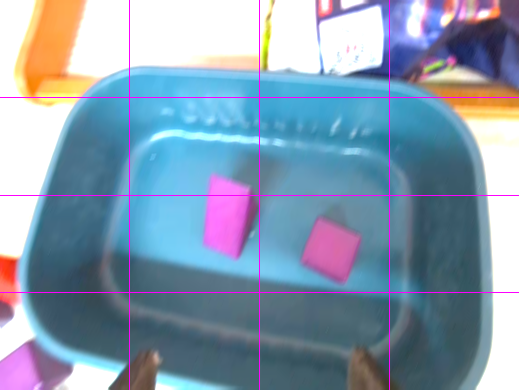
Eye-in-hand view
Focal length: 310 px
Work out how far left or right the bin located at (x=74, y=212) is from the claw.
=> Left by 11.8 cm
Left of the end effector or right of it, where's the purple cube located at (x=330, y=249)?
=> Right
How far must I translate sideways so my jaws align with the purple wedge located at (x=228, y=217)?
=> Left by 1.5 cm
